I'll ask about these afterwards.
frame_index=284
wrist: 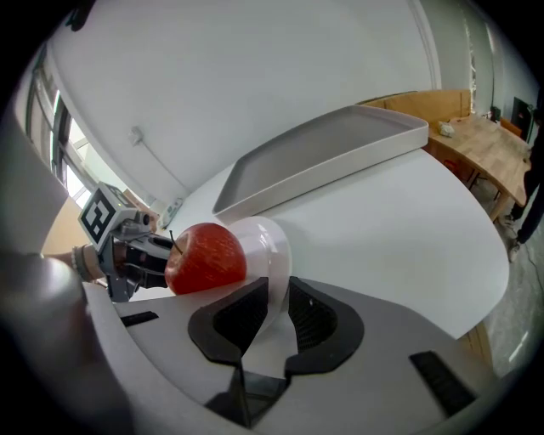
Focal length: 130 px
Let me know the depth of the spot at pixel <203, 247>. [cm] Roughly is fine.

10

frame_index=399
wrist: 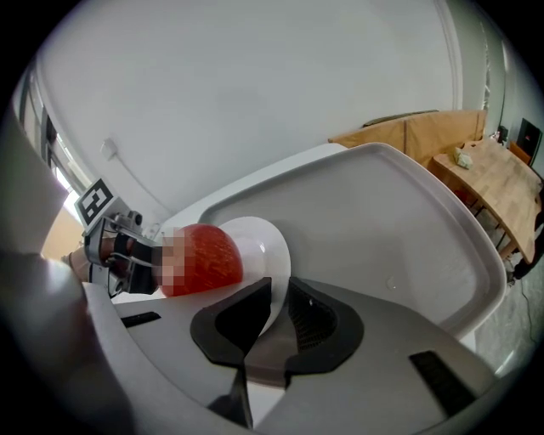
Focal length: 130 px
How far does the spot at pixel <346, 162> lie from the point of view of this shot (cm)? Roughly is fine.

20

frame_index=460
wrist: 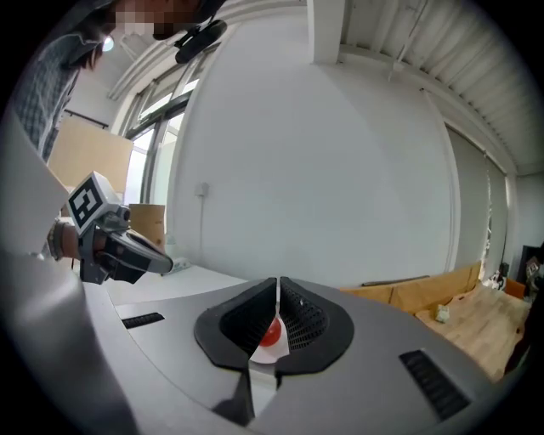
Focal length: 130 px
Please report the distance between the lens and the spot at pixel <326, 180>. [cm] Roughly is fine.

68

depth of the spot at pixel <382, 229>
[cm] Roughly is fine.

63

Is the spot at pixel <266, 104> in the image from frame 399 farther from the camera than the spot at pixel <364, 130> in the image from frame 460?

no

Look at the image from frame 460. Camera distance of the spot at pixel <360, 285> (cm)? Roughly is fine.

65

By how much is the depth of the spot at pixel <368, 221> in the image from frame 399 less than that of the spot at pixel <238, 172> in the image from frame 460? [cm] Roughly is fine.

64

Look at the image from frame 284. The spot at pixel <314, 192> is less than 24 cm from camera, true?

yes

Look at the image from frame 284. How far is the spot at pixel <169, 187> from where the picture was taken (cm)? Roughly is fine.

70

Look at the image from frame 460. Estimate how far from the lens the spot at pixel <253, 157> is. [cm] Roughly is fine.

74

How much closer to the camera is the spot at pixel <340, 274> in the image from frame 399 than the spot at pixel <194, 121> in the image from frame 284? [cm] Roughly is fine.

37

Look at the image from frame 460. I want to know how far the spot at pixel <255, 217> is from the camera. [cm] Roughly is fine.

74

